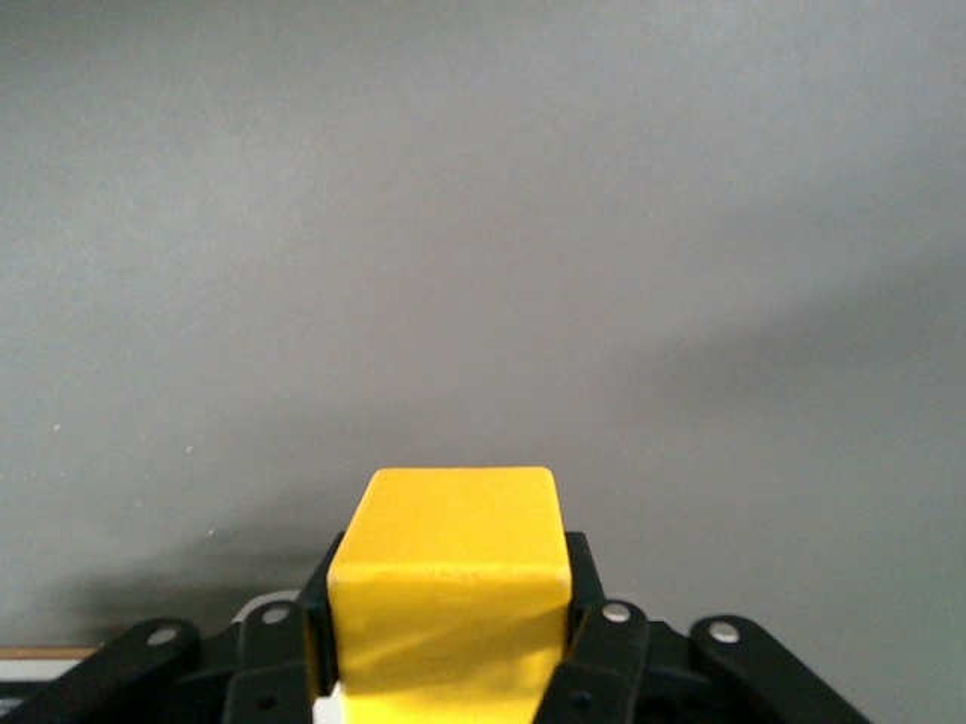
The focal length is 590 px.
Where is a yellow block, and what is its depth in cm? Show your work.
Position in the image: (450, 569)
Endpoints: (329, 595), (569, 595)
Apparent span = 569 - 329 = 240 px
Physical span ~ 4.9 cm
Depth = focal length * physical span / apparent span = 590 * 4.9 / 240 = 12.0 cm
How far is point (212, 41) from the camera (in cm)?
33.6
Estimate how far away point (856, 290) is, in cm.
37.7
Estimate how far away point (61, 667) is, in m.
0.384
